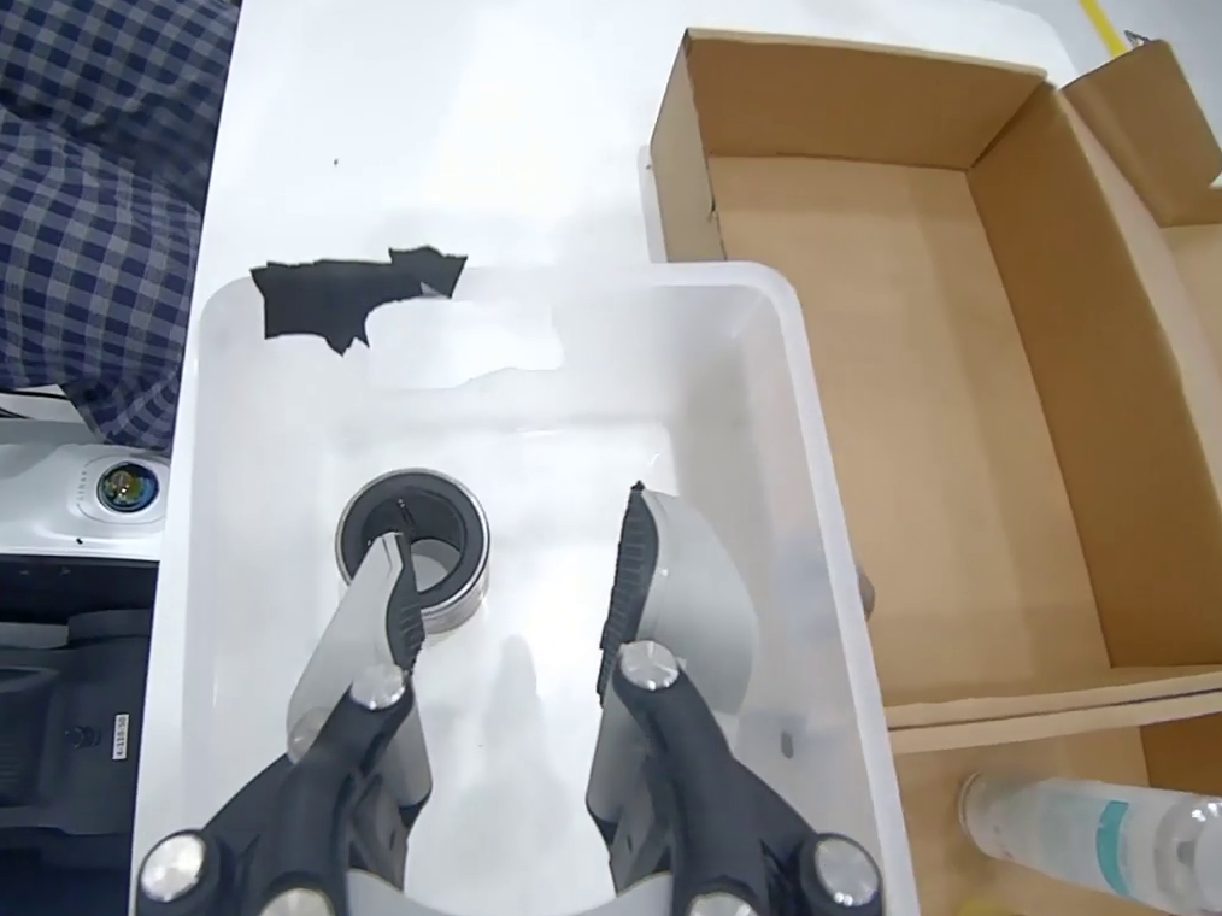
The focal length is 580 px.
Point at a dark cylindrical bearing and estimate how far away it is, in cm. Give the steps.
Pixel: (424, 506)
Edges: (352, 499), (486, 585)
Size in the image = √((486 - 352)² + (585 - 499)²) = 159 px
Physical size ≈ 5.4 cm
Distance from the camera = focal length · physical size / size in the image = 580 · 5.4 / 159 = 19.7 cm
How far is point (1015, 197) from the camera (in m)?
0.30
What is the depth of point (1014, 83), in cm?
27.5
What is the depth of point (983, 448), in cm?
28.5
